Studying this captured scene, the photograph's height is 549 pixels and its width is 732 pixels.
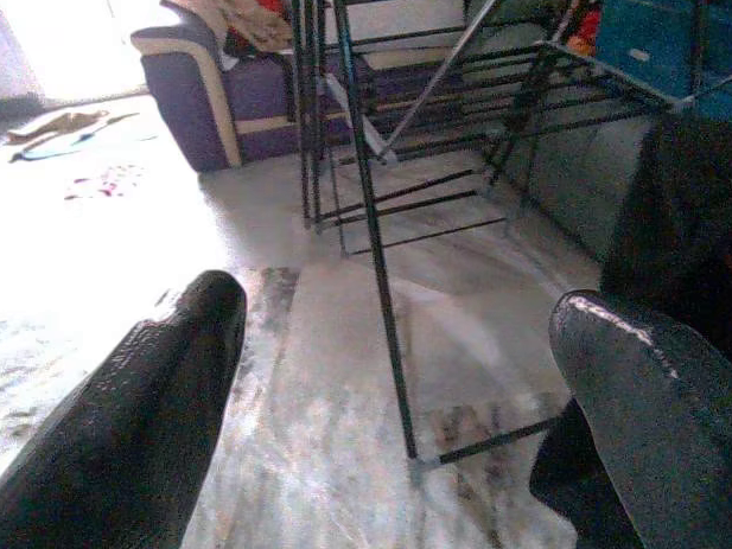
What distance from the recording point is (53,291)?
4.032ft

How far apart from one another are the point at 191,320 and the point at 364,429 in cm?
85.4

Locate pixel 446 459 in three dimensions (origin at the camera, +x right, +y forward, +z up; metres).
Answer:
(0.135, 0.807, -0.309)

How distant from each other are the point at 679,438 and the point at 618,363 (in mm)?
16

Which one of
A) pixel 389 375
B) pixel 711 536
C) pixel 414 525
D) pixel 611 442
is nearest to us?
pixel 711 536

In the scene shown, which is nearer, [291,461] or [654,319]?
[654,319]

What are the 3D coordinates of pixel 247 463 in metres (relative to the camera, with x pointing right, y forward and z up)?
(-0.207, 0.850, -0.331)

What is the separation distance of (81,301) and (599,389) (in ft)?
4.363

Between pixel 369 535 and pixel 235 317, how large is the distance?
0.766 meters

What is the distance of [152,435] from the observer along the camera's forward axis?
0.062 m

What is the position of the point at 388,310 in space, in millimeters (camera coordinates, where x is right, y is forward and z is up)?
(33, 702, -52)

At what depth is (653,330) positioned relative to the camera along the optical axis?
74 millimetres

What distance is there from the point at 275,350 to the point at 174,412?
99.4 centimetres

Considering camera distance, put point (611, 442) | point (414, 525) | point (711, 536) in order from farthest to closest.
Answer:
point (414, 525), point (611, 442), point (711, 536)

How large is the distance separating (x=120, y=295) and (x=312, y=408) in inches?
23.84

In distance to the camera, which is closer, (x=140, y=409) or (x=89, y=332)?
(x=140, y=409)

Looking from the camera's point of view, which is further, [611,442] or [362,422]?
[362,422]

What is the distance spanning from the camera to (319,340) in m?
1.048

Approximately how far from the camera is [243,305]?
0.333ft

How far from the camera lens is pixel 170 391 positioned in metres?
0.066

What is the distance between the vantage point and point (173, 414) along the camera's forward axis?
6.7 centimetres

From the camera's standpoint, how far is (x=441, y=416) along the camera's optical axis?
35.27 inches

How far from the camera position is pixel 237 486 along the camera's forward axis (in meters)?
0.818
